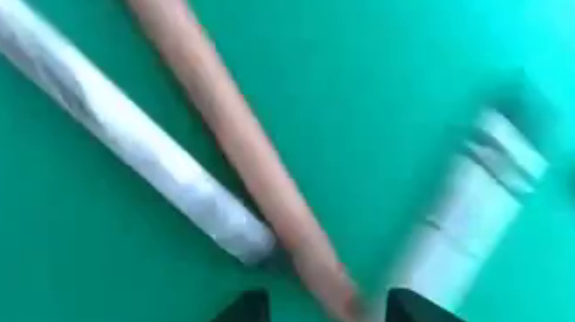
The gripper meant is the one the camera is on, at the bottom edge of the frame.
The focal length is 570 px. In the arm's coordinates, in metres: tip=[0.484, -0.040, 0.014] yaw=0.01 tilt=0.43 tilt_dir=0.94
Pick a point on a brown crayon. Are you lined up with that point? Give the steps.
Brown crayon: at (220, 107)
Going straight down, the gripper lands at: (324, 315)
Error right in the picture ~ -0.022 m
Error up in the picture ~ 0.039 m
Picture right, in the arm's axes = (cos(yaw), sin(yaw)) = (cos(0.01), sin(0.01)) = (1.000, 0.010)
Picture up, in the arm's axes = (-sin(yaw), cos(yaw)) = (-0.010, 1.000)
Move = error right * picture right + error up * picture up = -0.022 * (1.000, 0.010) + 0.039 * (-0.010, 1.000) = (-0.022, 0.039) m
Goal = tip + move = (0.484, -0.040) + (-0.022, 0.039) = (0.462, -0.001) m
Distance to move = sqrt((-0.022)**2 + 0.039**2) = 0.045 m
Lined up (within 0.02 m)? 0.045 >= 0.02, so no
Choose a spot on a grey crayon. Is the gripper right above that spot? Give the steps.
Grey crayon: at (447, 240)
Going straight down, the gripper lands at: (324, 315)
Error right in the picture ~ 0.025 m
Error up in the picture ~ 0.015 m
Picture right, in the arm's axes = (cos(yaw), sin(yaw)) = (cos(0.01), sin(0.01)) = (1.000, 0.010)
Picture up, in the arm's axes = (-sin(yaw), cos(yaw)) = (-0.010, 1.000)
Move = error right * picture right + error up * picture up = 0.025 * (1.000, 0.010) + 0.015 * (-0.010, 1.000) = (0.025, 0.015) m
Goal = tip + move = (0.484, -0.040) + (0.025, 0.015) = (0.509, -0.025) m
Distance to move = sqrt(0.025**2 + 0.015**2) = 0.029 m
Lined up (within 0.02 m)? 0.029 >= 0.02, so no
